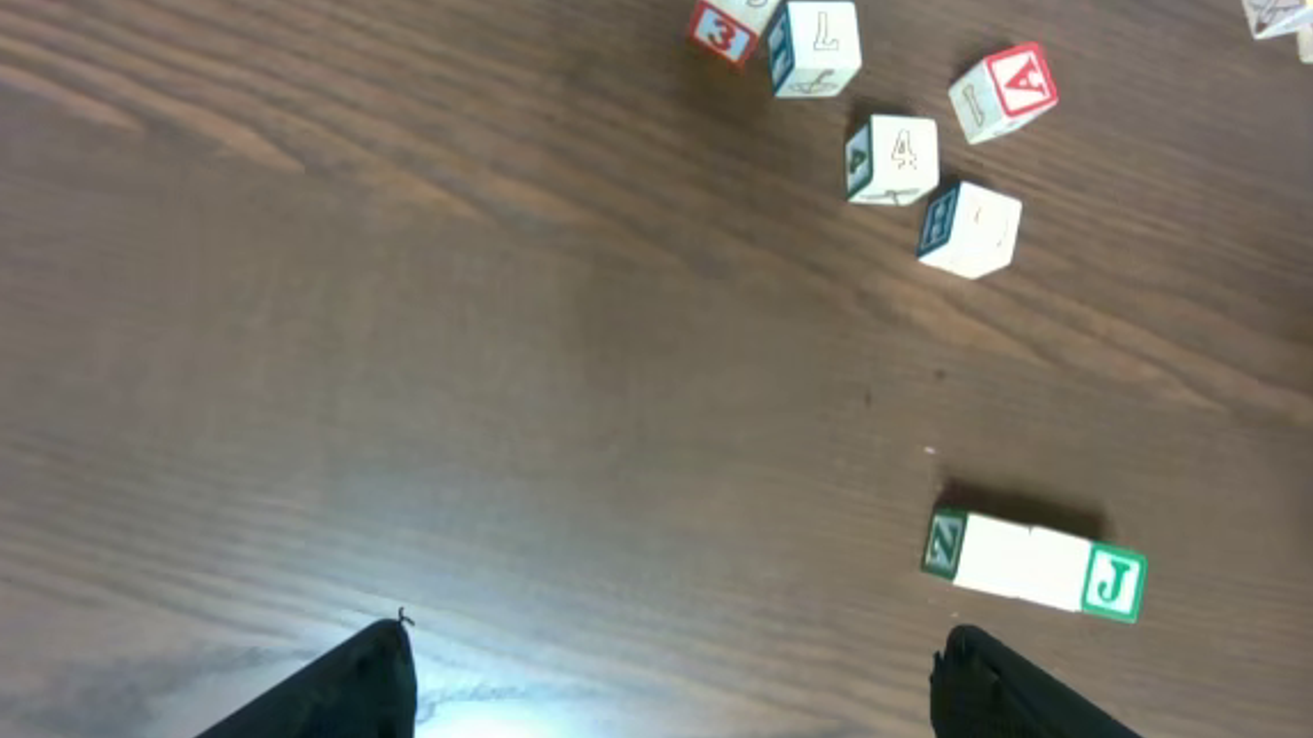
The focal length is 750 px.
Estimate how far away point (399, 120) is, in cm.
30.8
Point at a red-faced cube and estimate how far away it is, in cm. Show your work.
Pixel: (1004, 92)
Edges: (990, 55), (1017, 128)
Apparent size = √((1017 - 990)² + (128 - 55)²) = 78 px
Physical size ≈ 3.4 cm
Depth = focal length × physical size / apparent size = 750 × 3.4 / 78 = 32.7 cm
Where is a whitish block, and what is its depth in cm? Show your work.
Pixel: (816, 28)
Edges: (771, 49), (860, 49)
Apparent size = 860 - 771 = 89 px
Physical size ≈ 3.8 cm
Depth = focal length × physical size / apparent size = 750 × 3.8 / 89 = 32.0 cm
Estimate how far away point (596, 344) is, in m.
0.317
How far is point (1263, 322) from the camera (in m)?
0.383
